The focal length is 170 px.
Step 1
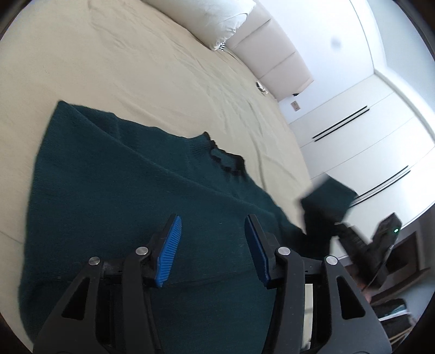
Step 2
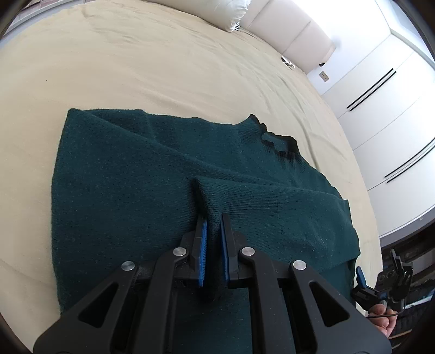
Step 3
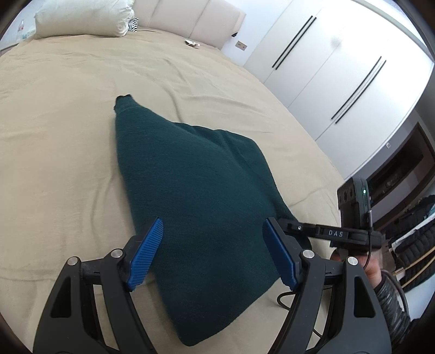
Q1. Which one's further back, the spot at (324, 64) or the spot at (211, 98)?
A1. spot at (324, 64)

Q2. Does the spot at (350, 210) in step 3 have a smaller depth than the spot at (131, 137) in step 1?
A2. No

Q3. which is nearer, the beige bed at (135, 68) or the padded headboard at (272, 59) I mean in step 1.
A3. beige bed

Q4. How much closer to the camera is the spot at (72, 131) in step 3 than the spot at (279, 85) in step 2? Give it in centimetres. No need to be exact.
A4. 33

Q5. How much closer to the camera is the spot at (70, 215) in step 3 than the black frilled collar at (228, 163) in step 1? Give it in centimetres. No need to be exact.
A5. 17

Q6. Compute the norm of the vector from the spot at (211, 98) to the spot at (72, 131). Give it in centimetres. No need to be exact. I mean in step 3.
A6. 34

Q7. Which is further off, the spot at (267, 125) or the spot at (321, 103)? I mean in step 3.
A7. spot at (321, 103)

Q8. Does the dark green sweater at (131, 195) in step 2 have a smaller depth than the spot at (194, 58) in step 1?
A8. Yes

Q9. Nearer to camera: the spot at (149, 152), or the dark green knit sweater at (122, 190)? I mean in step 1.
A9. dark green knit sweater at (122, 190)

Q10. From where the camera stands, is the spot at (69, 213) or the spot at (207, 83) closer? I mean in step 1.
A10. spot at (69, 213)

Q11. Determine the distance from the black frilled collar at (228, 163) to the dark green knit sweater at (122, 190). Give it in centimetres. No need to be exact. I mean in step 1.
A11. 18

